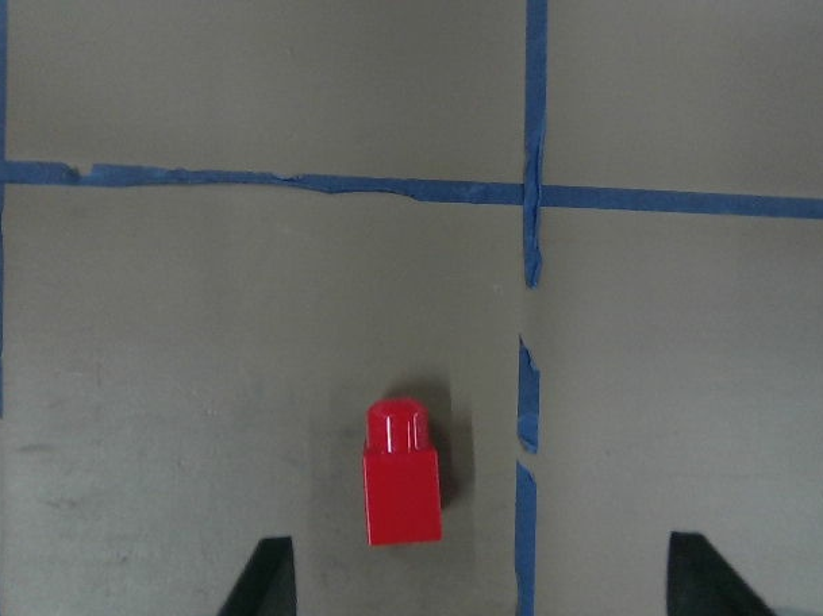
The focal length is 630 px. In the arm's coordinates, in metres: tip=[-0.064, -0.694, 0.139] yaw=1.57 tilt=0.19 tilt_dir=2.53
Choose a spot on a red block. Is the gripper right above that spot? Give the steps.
Red block: at (399, 455)
Going straight down, the gripper lands at: (436, 475)
Error right in the picture ~ -0.015 m
Error up in the picture ~ 0.009 m
Picture right, in the arm's axes = (cos(yaw), sin(yaw)) = (cos(1.57), sin(1.57)) = (0.001, 1.000)
Picture up, in the arm's axes = (-sin(yaw), cos(yaw)) = (-1.000, 0.001)
Move = error right * picture right + error up * picture up = -0.015 * (0.001, 1.000) + 0.009 * (-1.000, 0.001) = (-0.009, -0.015) m
Goal = tip + move = (-0.064, -0.694) + (-0.009, -0.015) = (-0.073, -0.709) m
Distance to move = sqrt((-0.009)**2 + (-0.015)**2) = 0.017 m
Lined up (within 0.02 m)? 0.017 < 0.02, so yes
